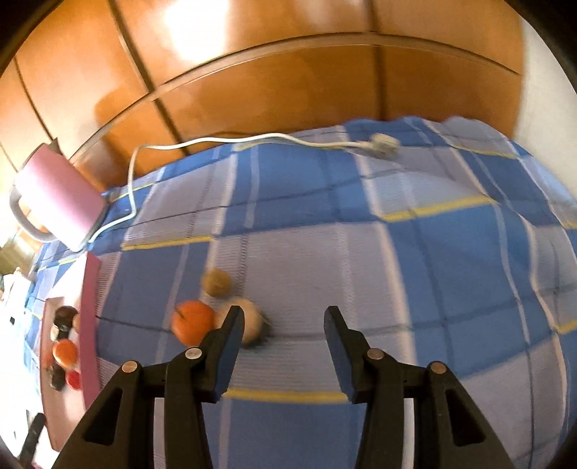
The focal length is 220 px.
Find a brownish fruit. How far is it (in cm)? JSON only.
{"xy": [216, 283], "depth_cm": 17.8}
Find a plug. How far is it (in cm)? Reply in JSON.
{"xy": [382, 146], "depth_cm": 23.6}
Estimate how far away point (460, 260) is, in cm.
15.5
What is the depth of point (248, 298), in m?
0.188
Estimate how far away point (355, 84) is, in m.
0.271
